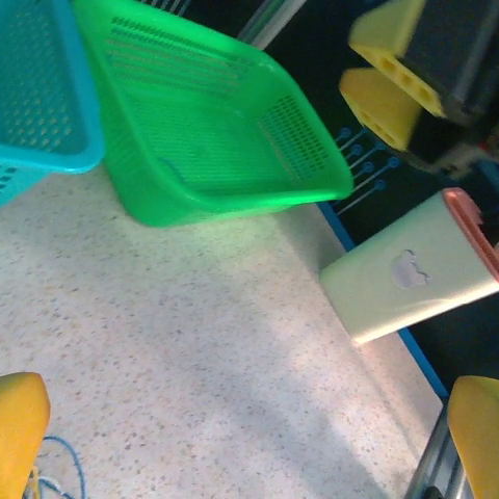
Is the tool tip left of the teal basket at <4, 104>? no
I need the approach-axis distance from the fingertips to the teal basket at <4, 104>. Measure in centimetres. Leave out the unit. 30.0
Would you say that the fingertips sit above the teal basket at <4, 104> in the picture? no
